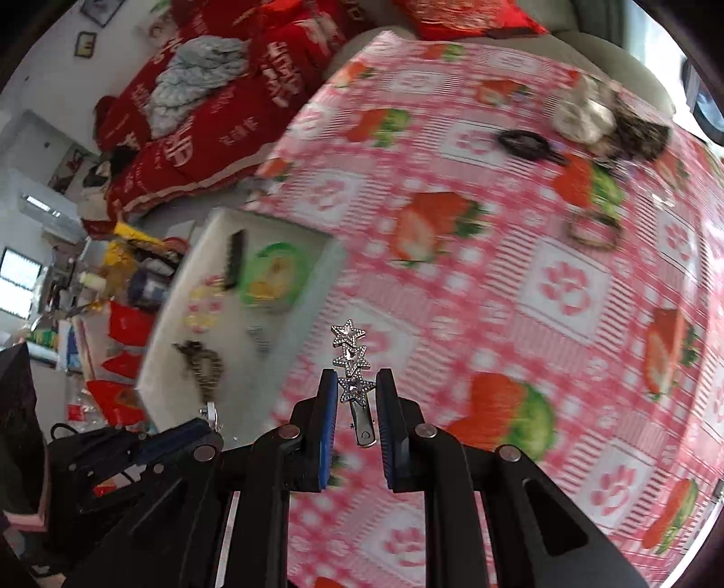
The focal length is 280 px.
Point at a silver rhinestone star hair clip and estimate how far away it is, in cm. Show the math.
Pixel: (355, 388)
Edge pixels: (344, 323), (367, 447)
Span in the image = √((367 - 344)² + (447 - 323)²) = 126 px
Physical span ≈ 6.2 cm
Distance from the camera = focal length × physical span / span in the image = 280 × 6.2 / 126 = 13.8 cm
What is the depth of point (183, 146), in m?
0.975
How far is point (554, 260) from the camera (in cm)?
18.1
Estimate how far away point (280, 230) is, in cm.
27.6
